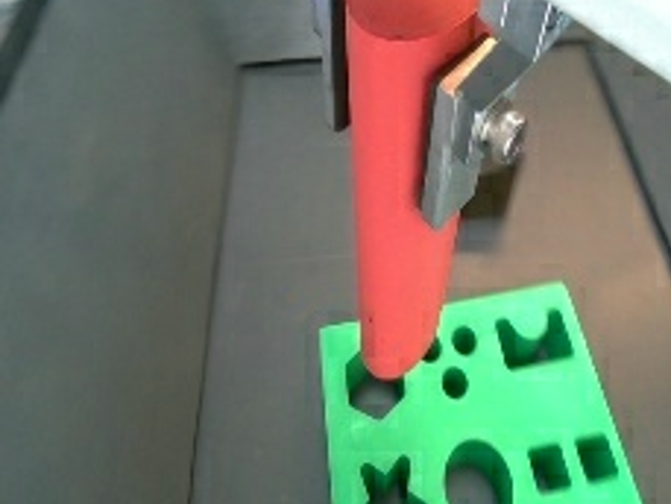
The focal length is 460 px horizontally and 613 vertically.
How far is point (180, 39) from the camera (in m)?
0.563
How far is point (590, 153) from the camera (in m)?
0.566
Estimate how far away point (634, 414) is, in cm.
42.0
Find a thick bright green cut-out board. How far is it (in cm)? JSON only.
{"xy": [508, 399], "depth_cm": 37.9}
